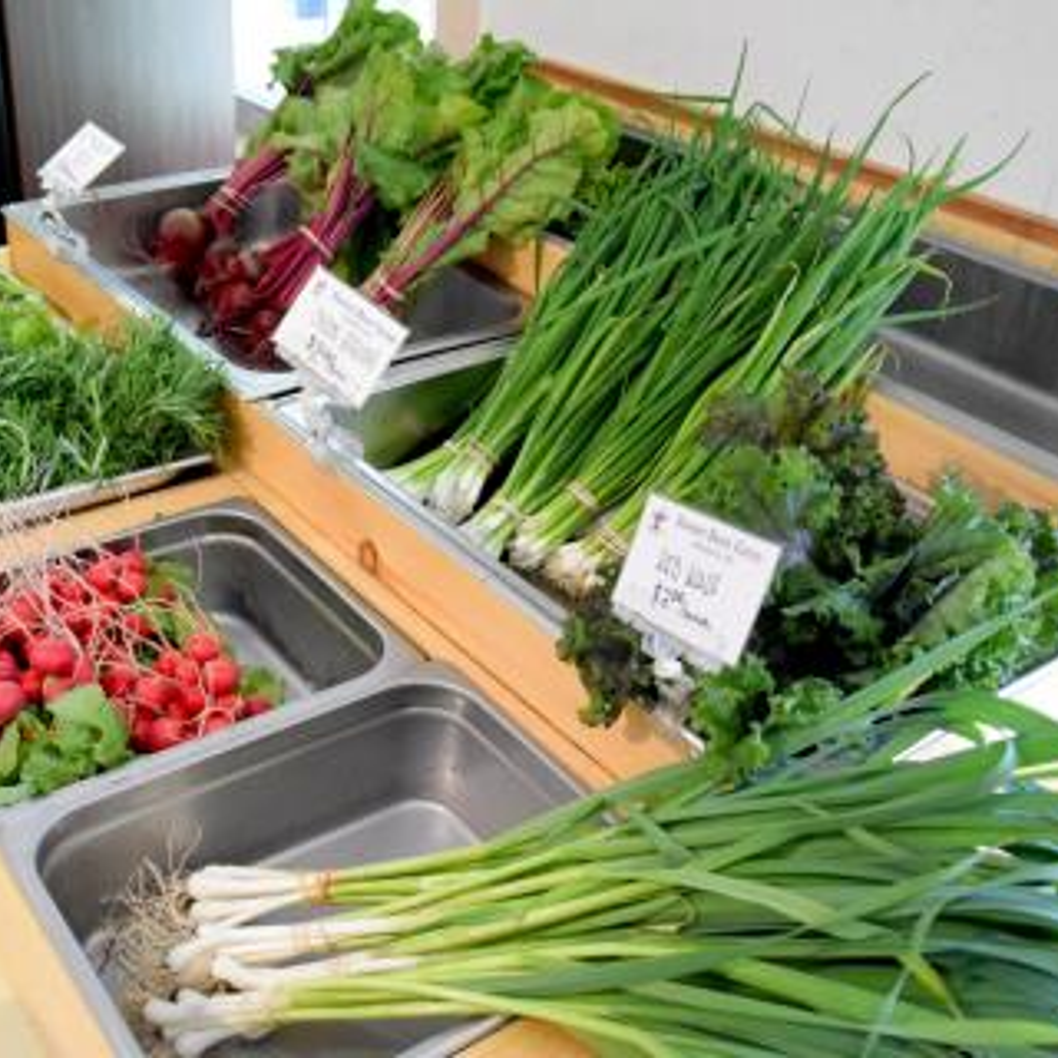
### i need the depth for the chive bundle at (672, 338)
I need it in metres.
Roughly 1.068 metres.

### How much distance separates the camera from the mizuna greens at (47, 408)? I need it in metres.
Roughly 1.197 metres.

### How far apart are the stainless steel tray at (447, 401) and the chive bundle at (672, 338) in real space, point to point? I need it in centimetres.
Roughly 19.6 centimetres.

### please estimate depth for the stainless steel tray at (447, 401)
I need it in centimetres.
Roughly 121.4 centimetres.

